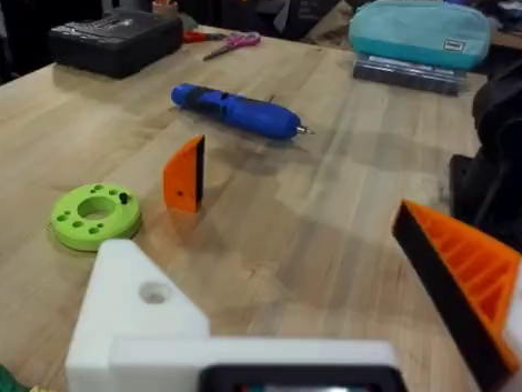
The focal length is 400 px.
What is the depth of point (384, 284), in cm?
36.9
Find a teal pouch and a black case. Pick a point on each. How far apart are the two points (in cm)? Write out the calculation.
Teal pouch: at (417, 32), depth ≈ 71.7 cm
Black case: at (117, 39), depth ≈ 71.7 cm
Difference across the image ≈ 53.2 cm
Depth difference = 71.7 − 71.7 = 0.0 cm
Straight-line distance = √(difference across the image² + depth difference²) = √(53.2² + 0.0²) = 53.2 cm
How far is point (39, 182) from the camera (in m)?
0.47
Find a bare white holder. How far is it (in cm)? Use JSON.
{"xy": [143, 314], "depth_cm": 12.1}
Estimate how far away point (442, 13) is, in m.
0.70
